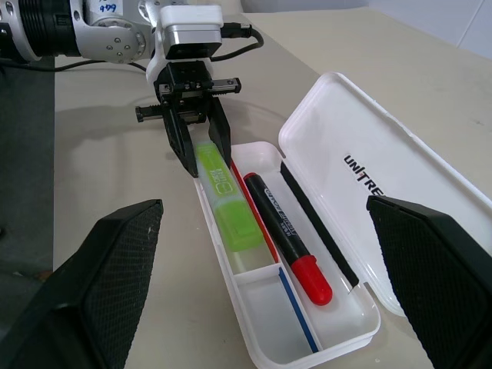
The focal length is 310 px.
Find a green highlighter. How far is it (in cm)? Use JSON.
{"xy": [240, 231], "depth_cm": 22.8}
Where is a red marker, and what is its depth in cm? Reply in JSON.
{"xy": [301, 261], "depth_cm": 22.3}
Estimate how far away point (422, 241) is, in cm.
7.2
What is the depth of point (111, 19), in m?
0.26
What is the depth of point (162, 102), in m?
0.28
